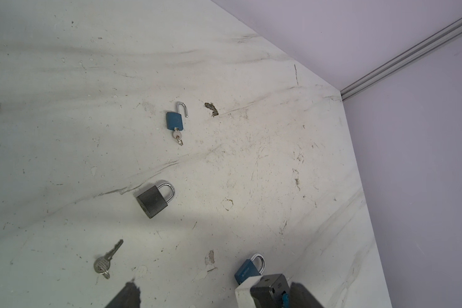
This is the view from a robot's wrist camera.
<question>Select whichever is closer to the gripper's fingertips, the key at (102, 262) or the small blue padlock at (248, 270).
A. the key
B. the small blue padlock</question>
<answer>A</answer>
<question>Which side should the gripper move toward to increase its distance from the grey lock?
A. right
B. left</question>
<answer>A</answer>
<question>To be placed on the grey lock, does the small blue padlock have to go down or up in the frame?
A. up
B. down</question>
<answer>A</answer>
